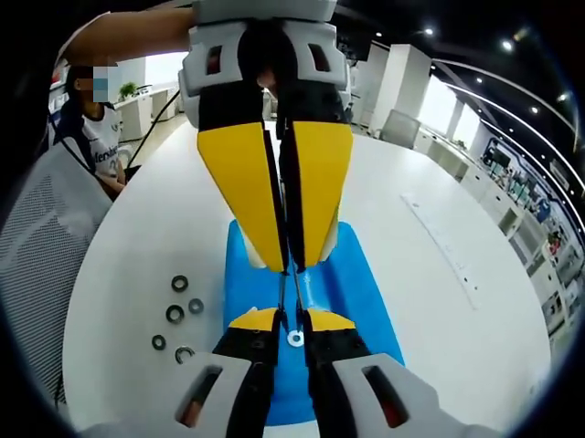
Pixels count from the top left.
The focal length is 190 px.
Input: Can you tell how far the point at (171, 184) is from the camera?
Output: 27.9 cm
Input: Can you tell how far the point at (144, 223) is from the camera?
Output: 20.9 cm
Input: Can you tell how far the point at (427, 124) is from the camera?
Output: 338.3 cm
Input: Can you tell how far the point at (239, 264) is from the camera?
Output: 18.5 cm
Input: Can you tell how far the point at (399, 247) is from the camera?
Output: 26.4 cm
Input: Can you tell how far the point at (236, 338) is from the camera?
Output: 7.0 cm
